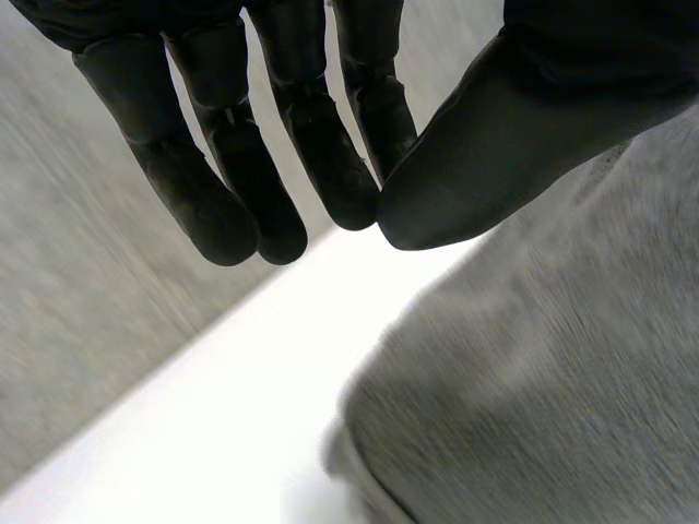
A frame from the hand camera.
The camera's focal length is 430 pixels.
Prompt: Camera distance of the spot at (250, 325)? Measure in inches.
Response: about 22.2 in

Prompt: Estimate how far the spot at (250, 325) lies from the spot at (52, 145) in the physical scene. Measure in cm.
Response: about 32.9 cm

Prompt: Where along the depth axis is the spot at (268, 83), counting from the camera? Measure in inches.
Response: about 26.7 in

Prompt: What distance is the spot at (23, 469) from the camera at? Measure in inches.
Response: about 20.1 in

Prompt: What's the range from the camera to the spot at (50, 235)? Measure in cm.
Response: about 52.4 cm

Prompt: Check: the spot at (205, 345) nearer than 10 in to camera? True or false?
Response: false

